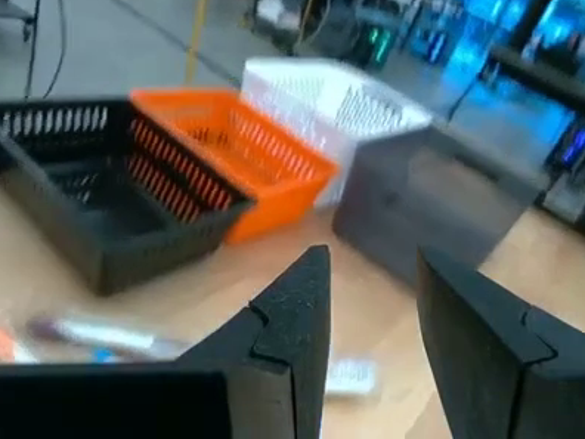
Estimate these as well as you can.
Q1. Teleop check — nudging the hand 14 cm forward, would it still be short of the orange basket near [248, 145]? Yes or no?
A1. yes

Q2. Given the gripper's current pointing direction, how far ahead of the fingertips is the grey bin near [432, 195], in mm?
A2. ~242 mm

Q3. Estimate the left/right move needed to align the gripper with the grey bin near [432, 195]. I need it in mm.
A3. 70 mm to the right

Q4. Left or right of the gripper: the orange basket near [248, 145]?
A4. left

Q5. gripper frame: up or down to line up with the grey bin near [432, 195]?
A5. down

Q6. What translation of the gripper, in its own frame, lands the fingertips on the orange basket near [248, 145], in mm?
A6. 84 mm to the left, 71 mm down and 341 mm forward

